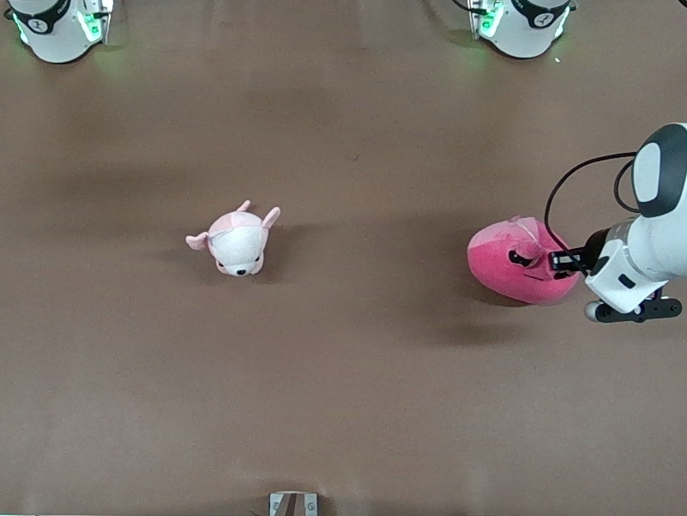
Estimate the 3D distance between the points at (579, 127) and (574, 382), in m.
0.540
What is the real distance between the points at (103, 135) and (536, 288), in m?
0.917
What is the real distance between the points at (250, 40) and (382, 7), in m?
0.323
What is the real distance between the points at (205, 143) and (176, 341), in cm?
42.5
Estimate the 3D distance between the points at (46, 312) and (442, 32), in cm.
105.2
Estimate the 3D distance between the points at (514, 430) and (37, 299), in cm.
92.1
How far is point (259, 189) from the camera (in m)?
1.176
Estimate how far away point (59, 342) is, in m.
1.071
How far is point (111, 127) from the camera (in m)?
1.235
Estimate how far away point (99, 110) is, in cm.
125.4
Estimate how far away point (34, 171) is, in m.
1.203
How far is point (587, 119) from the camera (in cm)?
121.9
